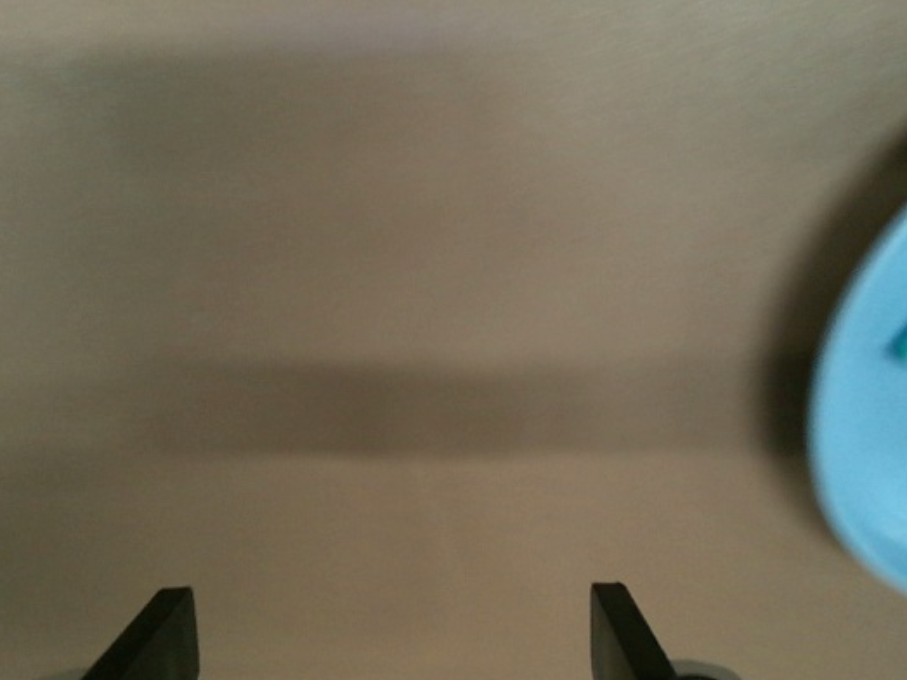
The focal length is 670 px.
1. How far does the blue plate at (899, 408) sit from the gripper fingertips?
Approximately 18.4 centimetres.
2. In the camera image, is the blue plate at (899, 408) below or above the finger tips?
Above.
